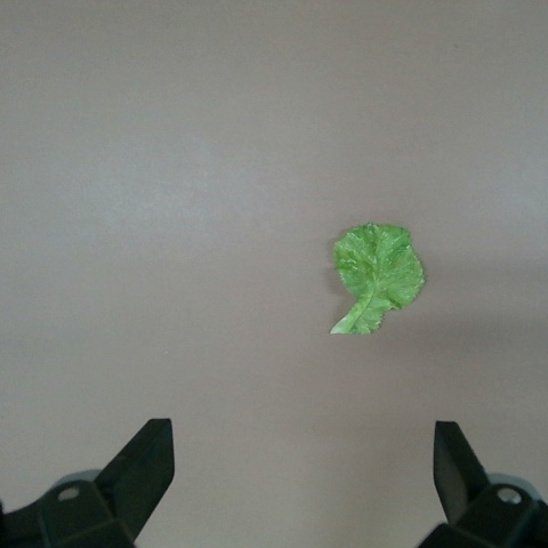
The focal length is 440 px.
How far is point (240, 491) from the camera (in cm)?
64.2
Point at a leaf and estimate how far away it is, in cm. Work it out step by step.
Location: (379, 268)
Opposite edges: (377, 327), (380, 225)
Span in the image = sqrt((380 - 377)^2 + (327 - 225)^2) = 102 px
True span: about 14.1 cm
Depth = focal length * true span / span in the image = 440 * 14.1 / 102 = 60.8 cm
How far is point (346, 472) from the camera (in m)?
0.64
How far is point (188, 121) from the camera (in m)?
0.58
